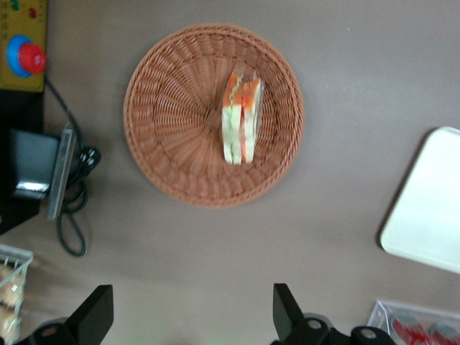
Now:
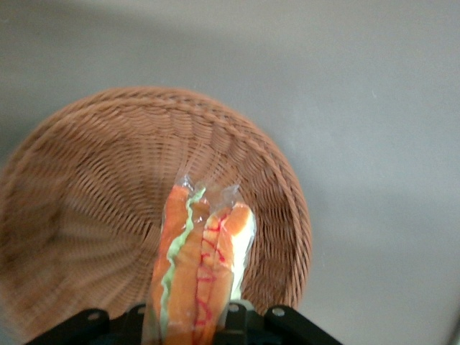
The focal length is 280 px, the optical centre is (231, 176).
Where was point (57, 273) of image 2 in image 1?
[156, 140]
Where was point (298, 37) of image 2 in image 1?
out of view
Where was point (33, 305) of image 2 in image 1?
[146, 155]
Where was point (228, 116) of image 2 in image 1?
[257, 39]
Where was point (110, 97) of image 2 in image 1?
[192, 29]
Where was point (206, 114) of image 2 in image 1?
[245, 38]
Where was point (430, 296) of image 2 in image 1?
[383, 164]
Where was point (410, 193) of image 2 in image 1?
[370, 95]
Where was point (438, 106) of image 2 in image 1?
[390, 36]
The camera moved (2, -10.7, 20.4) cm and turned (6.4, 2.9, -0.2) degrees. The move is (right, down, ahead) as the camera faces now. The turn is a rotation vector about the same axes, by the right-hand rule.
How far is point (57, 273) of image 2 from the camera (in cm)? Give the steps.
In image 1: (156, 140)
Lens distortion: small
With the camera's turn undone = (156, 140) rotated by (-6.4, -2.9, 0.2) degrees = (141, 171)
Shift in y = 171 - 273 = -102 px
Pixels from centre = 171 - 176 = -5 px
Depth = (focal length * move down - pixels from centre * move ahead) / shift = (280 * (-10.7) - (-5) * 20.4) / (-102) = (-2996 - (-102)) / (-102) = -2894 / (-102) = 28.4 cm
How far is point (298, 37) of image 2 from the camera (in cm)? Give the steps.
In image 1: out of view, so can't triangulate
Estimated depth ≈ 28.7 cm
